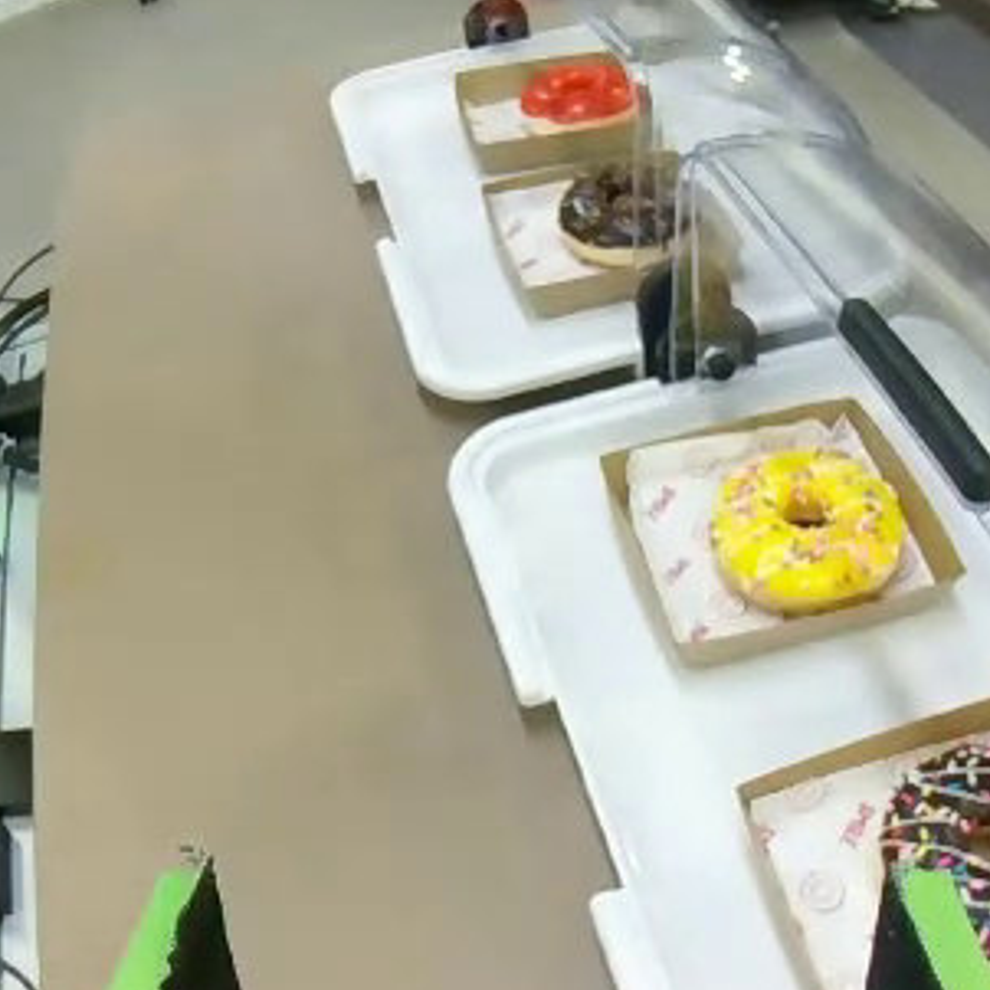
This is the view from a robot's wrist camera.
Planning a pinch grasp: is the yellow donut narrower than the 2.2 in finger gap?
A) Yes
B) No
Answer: B
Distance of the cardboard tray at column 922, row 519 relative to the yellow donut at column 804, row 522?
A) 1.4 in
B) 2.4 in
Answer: B
